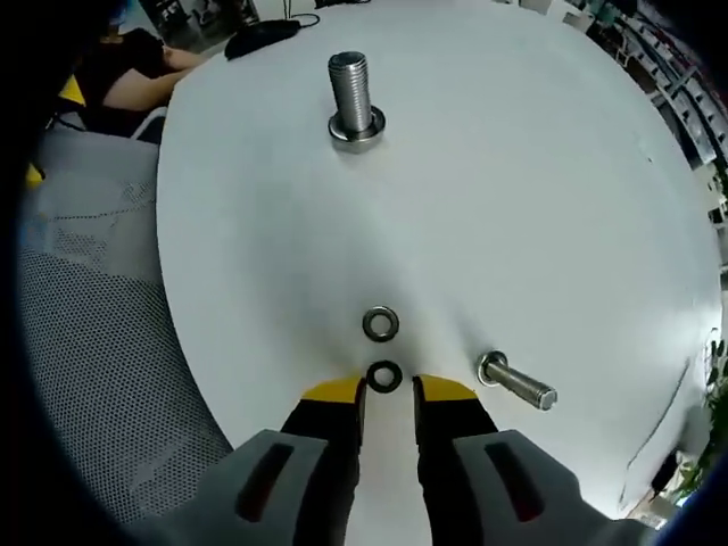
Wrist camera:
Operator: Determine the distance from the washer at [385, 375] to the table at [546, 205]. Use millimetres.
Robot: 156mm
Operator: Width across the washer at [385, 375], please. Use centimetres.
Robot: 1.9cm
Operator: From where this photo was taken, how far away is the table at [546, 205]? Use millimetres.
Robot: 135mm
